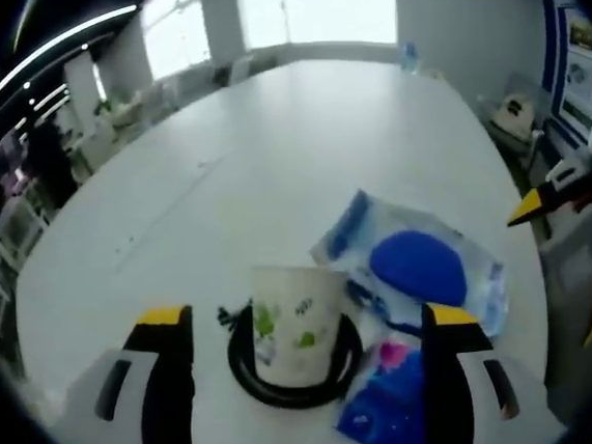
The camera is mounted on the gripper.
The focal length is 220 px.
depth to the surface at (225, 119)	0.569 metres
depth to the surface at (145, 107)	1.707 metres
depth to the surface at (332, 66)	1.108 metres
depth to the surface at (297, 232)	0.254 metres
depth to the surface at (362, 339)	0.164 metres
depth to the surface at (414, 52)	0.941 metres
